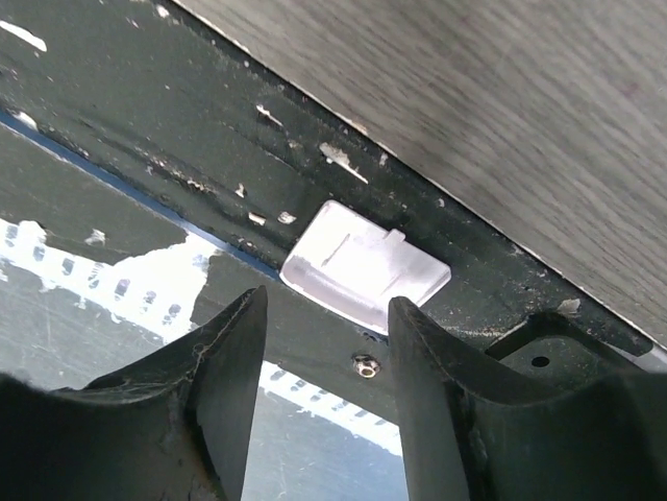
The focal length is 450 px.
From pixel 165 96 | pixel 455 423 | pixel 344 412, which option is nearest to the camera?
pixel 455 423

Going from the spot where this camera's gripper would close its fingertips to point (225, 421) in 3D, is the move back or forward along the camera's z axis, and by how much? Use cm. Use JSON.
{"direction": "back", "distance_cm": 5.6}

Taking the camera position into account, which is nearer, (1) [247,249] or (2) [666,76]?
(2) [666,76]

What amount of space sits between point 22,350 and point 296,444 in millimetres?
146

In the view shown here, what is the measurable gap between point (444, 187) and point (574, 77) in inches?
1.67

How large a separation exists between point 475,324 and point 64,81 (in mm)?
155

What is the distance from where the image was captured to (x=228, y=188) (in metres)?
0.145

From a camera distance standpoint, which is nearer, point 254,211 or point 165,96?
point 165,96

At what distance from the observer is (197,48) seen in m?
0.118

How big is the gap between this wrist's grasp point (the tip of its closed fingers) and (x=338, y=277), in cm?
1.4

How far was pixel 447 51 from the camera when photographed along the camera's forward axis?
0.110 m

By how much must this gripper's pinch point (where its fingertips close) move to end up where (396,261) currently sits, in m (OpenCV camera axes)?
(0.024, -0.014, 0.003)

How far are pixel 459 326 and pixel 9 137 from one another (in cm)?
16.5

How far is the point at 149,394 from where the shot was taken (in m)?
0.063

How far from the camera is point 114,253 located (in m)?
0.167

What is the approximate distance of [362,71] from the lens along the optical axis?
11.5 cm

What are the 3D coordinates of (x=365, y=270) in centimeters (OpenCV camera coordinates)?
(1.1, 0.7, 15.7)

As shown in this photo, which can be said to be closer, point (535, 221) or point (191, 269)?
point (535, 221)

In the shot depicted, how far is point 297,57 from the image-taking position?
4.56 inches

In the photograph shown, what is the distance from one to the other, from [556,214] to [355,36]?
7.7 cm

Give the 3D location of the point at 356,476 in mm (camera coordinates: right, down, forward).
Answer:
(13, 128, 253)

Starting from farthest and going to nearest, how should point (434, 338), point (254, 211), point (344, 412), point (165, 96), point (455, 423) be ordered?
point (344, 412), point (254, 211), point (165, 96), point (434, 338), point (455, 423)

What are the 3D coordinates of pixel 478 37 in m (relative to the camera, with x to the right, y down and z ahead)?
(0.034, -0.051, 0.106)

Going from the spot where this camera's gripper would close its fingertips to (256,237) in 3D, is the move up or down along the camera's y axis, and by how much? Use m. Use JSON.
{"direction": "up", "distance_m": 0.022}

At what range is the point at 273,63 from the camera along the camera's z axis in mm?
118

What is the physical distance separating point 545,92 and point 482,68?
0.017 metres

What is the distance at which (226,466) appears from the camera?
0.310ft
